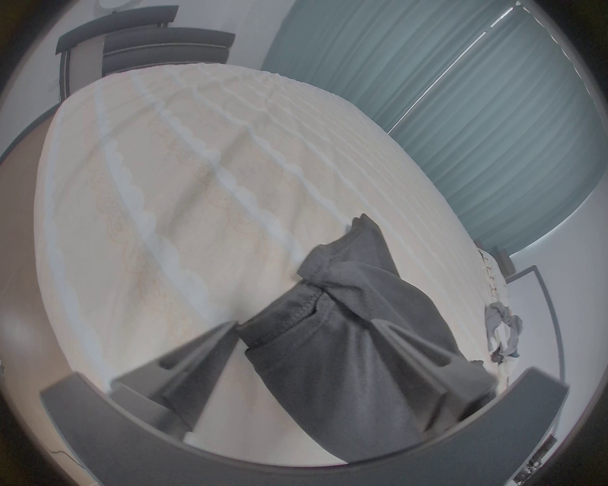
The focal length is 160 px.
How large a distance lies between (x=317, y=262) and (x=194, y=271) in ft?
0.31

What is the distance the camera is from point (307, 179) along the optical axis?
7.42 inches

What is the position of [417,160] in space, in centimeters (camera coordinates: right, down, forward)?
(95.0, -69.0, 110.9)

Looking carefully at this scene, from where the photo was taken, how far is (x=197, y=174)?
118 mm

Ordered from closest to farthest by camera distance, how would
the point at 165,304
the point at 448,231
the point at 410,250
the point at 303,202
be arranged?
1. the point at 165,304
2. the point at 303,202
3. the point at 410,250
4. the point at 448,231

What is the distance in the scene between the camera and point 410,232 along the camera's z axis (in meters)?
0.27

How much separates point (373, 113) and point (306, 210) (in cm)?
154.2

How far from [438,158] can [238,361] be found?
1642 millimetres

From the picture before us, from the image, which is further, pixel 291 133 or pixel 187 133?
pixel 291 133

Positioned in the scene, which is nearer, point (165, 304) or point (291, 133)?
point (165, 304)

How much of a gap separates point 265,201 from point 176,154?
0.10m

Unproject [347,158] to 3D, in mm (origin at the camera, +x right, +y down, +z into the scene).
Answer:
(81, -157, 280)

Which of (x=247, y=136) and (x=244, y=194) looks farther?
(x=247, y=136)

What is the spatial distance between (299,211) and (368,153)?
0.33m

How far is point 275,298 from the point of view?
11.0 centimetres

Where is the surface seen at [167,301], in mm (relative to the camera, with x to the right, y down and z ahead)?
(-79, 34, 75)

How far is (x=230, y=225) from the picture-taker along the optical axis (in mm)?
117

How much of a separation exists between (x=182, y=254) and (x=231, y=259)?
3.3 centimetres

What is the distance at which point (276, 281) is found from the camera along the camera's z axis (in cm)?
11.5

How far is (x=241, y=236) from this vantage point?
11.7cm

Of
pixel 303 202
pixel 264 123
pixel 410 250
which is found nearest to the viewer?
pixel 303 202

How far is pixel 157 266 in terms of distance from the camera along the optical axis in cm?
8.0

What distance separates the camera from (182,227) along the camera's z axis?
0.10m
